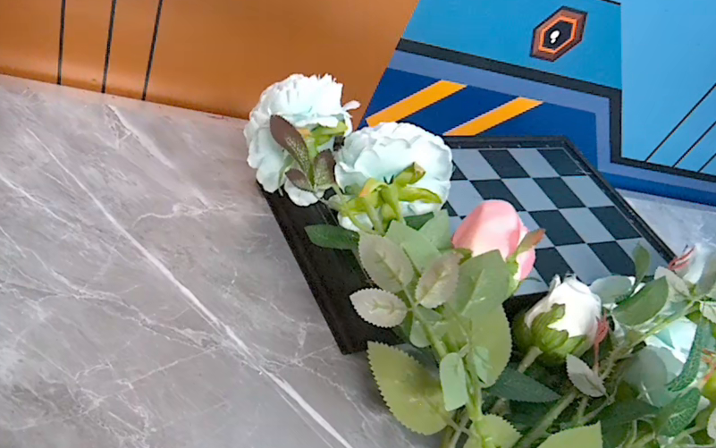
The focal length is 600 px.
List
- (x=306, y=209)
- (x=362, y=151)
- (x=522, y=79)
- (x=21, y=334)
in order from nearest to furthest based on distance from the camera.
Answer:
(x=21, y=334), (x=362, y=151), (x=306, y=209), (x=522, y=79)

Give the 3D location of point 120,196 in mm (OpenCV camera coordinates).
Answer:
(-168, -19, 401)

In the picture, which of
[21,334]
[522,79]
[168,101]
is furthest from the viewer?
[522,79]

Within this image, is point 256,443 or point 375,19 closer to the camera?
point 256,443

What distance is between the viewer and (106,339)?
32.0 cm

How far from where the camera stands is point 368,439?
0.35m

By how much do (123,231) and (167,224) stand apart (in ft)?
0.11

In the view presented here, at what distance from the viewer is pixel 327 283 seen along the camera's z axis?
16.29 inches

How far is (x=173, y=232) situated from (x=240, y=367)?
0.11 metres

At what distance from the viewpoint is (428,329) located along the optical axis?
323 millimetres

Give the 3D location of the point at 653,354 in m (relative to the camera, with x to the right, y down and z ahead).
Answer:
(0.175, 0.080, 0.420)

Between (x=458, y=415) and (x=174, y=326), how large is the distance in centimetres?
16.7

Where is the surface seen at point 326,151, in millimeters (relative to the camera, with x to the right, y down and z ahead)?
(-24, -41, 397)

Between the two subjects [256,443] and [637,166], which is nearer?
[256,443]

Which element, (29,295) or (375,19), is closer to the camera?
(29,295)

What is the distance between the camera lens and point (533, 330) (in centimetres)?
43.1

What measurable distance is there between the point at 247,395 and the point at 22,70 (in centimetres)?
33.1

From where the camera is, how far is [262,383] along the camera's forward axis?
0.35 metres

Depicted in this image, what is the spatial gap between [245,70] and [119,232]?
207mm

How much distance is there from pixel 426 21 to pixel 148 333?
35.0 centimetres

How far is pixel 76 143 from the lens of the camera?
417mm

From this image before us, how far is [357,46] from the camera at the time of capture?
54.8cm

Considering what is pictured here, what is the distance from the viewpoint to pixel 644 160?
0.74m
